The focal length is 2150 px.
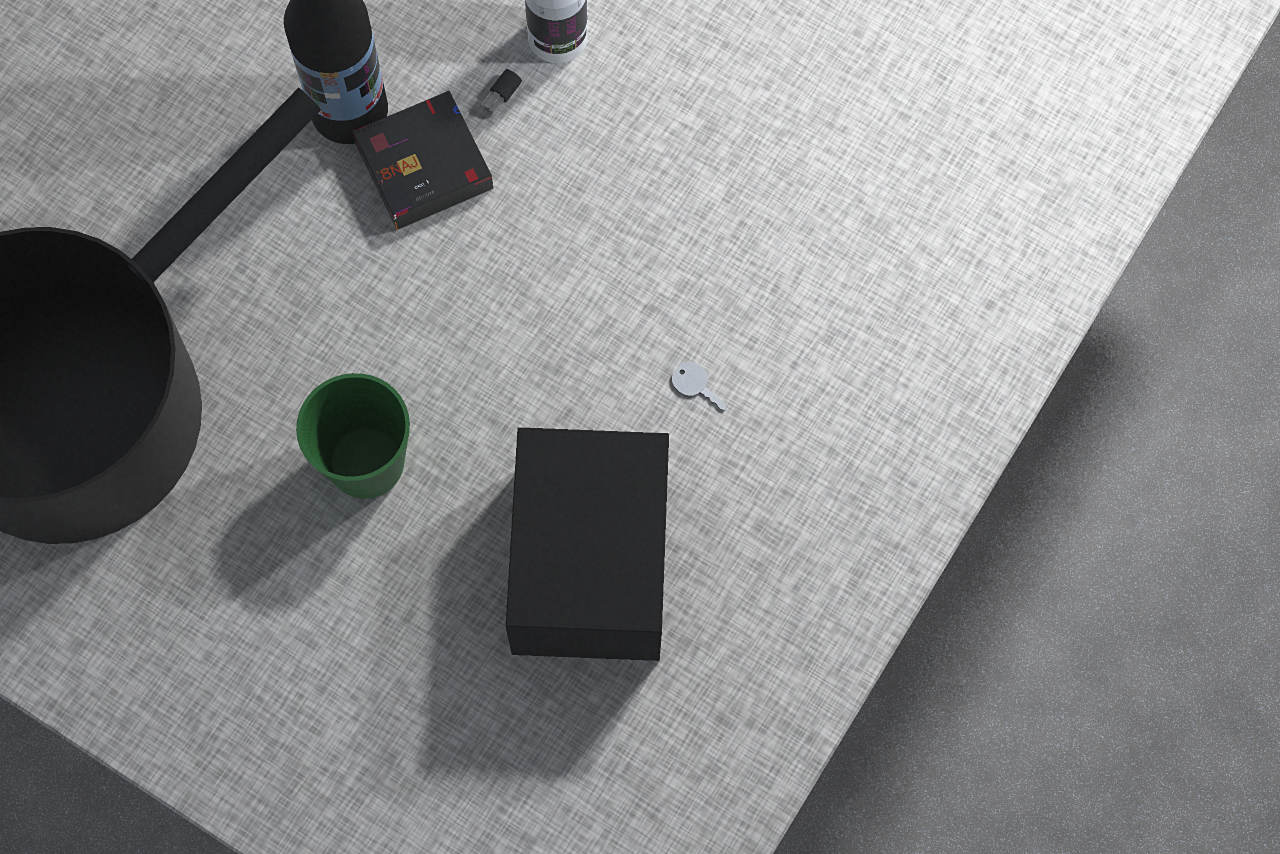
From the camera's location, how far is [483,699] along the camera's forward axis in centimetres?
150.8

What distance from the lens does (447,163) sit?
161.0cm

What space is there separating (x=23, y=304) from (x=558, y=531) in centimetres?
45.4

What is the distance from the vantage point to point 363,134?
63.67 inches

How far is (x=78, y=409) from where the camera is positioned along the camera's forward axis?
61.79 inches

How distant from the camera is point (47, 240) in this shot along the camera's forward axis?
4.947 feet

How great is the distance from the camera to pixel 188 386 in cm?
151.8

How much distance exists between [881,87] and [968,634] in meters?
0.819

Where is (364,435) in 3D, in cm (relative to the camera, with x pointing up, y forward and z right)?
(-0.6, 156.5, -20.1)

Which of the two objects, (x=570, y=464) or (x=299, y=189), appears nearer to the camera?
(x=570, y=464)

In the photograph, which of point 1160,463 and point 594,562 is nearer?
point 594,562

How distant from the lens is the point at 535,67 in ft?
5.464

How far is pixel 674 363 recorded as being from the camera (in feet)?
5.214

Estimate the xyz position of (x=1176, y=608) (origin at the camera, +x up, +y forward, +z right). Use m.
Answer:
(-0.195, 2.313, 0.577)

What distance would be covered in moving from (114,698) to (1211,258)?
1434mm

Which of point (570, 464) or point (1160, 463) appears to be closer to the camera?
point (570, 464)

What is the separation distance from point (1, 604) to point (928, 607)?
1096 millimetres
